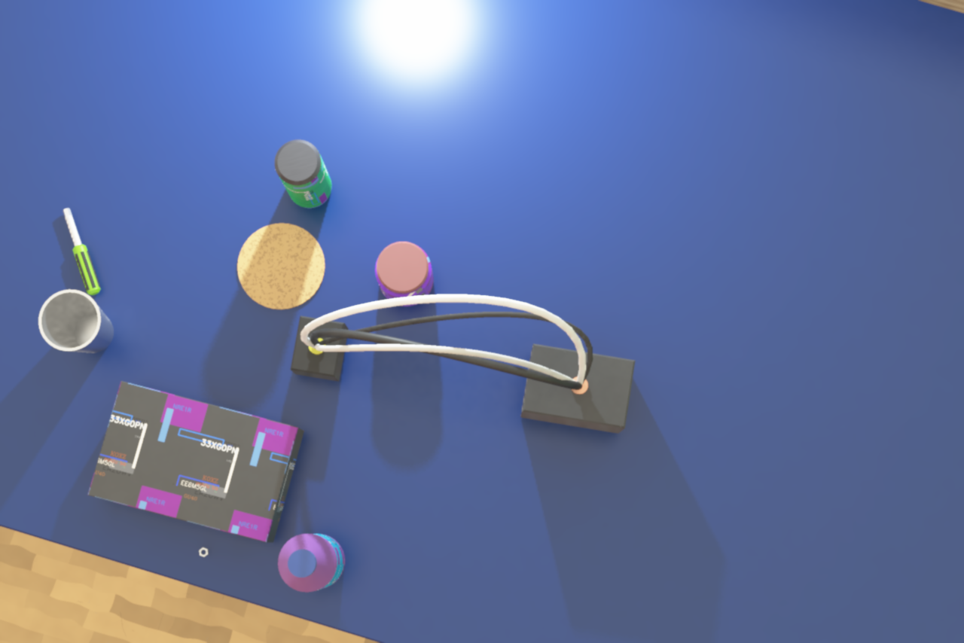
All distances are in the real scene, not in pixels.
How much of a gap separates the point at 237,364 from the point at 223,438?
113 millimetres

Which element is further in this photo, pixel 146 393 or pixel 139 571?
pixel 139 571

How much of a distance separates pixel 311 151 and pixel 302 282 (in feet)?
0.61

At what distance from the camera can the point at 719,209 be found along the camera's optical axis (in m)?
1.93

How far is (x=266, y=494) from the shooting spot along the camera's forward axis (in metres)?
1.82

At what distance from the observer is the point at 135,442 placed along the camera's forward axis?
1.83 metres

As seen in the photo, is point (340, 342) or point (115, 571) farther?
point (115, 571)

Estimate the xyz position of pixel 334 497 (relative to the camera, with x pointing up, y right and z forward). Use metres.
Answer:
(-0.208, -0.175, 1.889)

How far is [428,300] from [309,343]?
25.6 cm

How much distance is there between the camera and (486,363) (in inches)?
67.25

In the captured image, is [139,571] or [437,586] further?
[139,571]

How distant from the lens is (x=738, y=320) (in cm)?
191.6

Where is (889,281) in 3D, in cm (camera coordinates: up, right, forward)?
(4.7, 49.0, 192.2)

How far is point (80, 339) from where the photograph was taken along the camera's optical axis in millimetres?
1911

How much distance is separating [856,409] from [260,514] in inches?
27.98

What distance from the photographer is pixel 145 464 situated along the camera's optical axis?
183.0cm

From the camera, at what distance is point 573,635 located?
6.124 feet

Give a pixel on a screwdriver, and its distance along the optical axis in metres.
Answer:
(82, 257), 1.912 metres

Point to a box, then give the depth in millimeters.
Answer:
[196,462], 1830 millimeters
